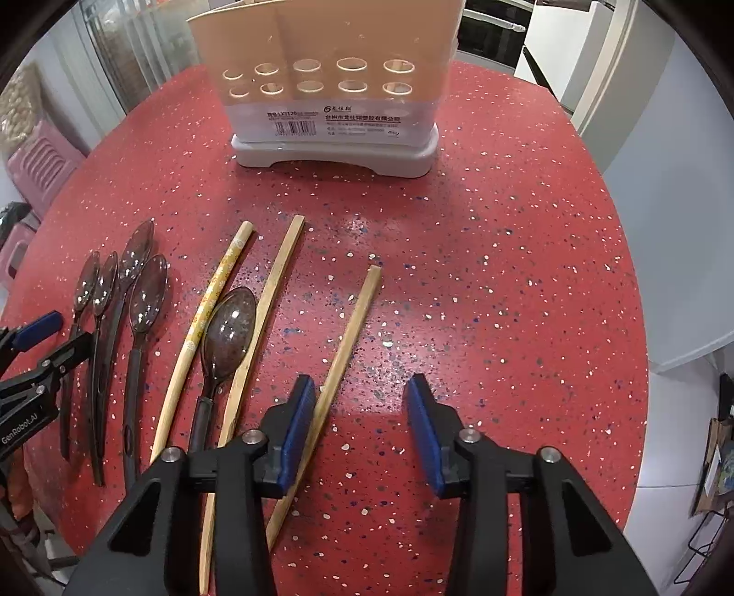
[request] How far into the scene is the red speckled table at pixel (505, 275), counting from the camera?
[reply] 151 mm
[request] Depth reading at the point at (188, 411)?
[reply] 123 mm
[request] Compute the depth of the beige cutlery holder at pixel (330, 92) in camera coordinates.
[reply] 123 mm
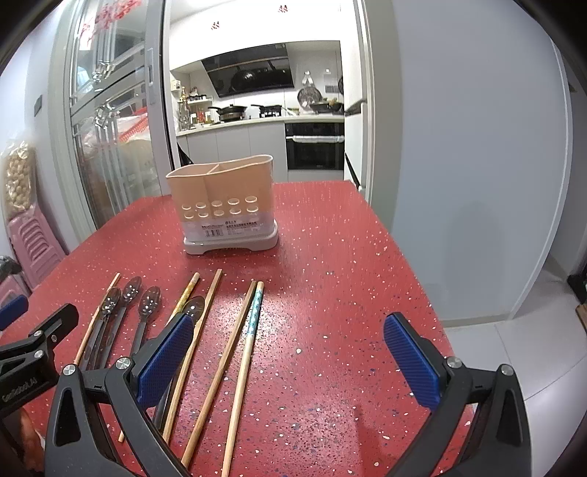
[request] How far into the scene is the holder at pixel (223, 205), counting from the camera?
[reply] 301 mm
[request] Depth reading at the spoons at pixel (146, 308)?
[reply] 228 mm
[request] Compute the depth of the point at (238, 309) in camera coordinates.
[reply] 237 mm
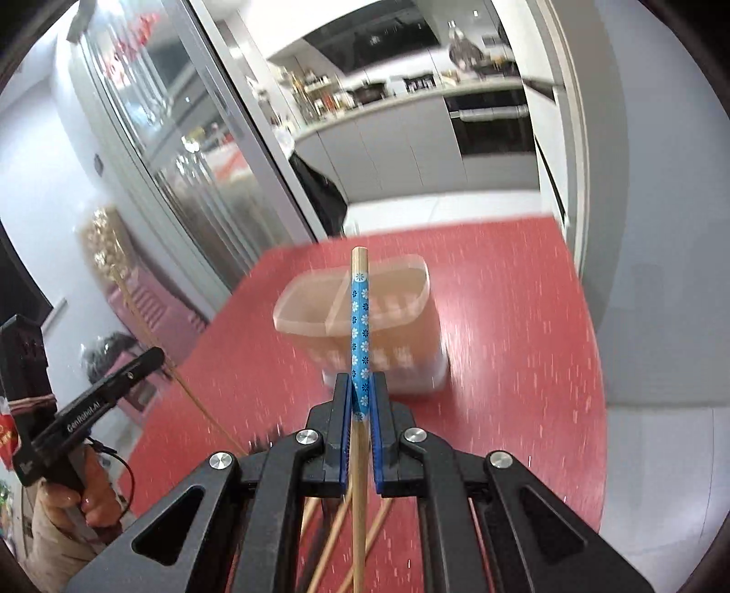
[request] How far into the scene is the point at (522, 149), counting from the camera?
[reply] 1341 mm
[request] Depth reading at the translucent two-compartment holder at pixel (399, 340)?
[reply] 250 mm
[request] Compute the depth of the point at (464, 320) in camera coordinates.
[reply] 355 mm
